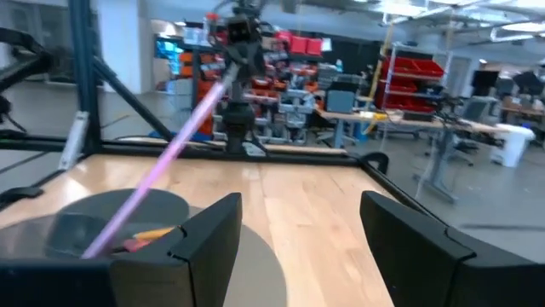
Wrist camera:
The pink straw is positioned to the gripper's left.
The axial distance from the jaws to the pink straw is 89 mm.
